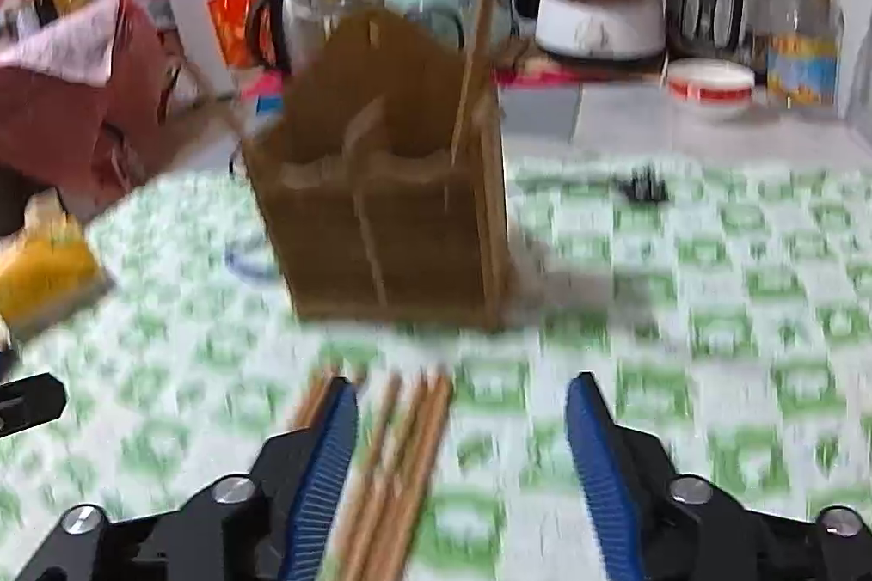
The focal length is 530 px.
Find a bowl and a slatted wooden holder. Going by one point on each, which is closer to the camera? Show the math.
Bowl: pixel (717, 90), depth ≈ 57.6 cm
Slatted wooden holder: pixel (377, 179), depth ≈ 28.4 cm
Compare the depths: 28.4 < 57.6
Answer: slatted wooden holder
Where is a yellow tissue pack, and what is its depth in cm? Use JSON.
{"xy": [43, 272], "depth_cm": 36.8}
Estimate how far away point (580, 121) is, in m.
0.665
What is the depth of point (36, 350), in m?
0.349
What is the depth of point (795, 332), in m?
0.285
